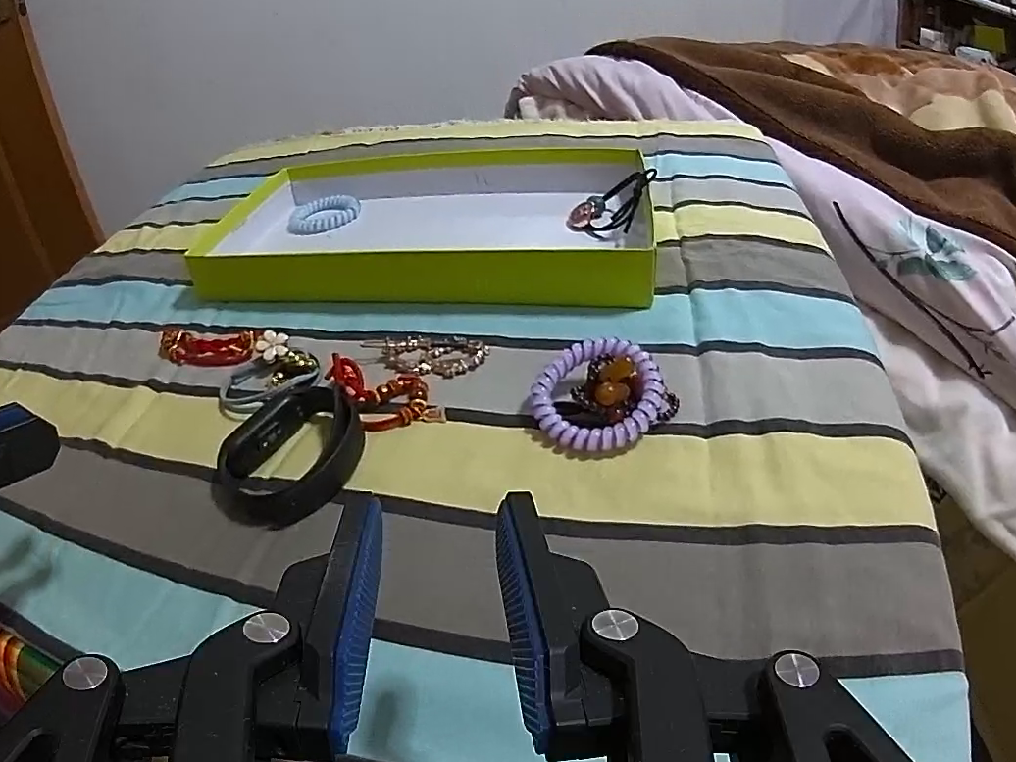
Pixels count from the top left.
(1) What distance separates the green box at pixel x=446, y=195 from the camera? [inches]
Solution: 17.4in
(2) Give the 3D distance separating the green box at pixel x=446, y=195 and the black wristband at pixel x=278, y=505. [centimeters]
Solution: 29.3cm
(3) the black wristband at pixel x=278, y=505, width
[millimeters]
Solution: 68mm
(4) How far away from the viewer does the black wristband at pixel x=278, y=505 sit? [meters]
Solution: 0.221m
